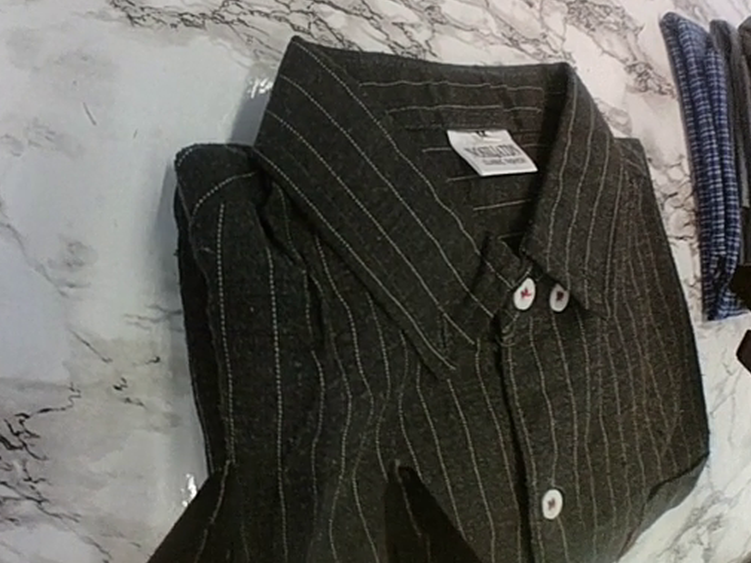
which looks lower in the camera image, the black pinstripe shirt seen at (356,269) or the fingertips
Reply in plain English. In the camera image, the fingertips appear lower than the black pinstripe shirt seen at (356,269).
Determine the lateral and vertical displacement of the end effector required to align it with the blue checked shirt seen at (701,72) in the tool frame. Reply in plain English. The gripper should go 26.8cm to the right and 7.8cm up.
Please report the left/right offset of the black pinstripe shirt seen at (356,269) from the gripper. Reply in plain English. From here, 1.2cm to the right.
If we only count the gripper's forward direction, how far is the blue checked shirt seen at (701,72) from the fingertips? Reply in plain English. About 22.0cm along the axis.
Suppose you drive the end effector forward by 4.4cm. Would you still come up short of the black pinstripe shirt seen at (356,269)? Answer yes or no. Yes
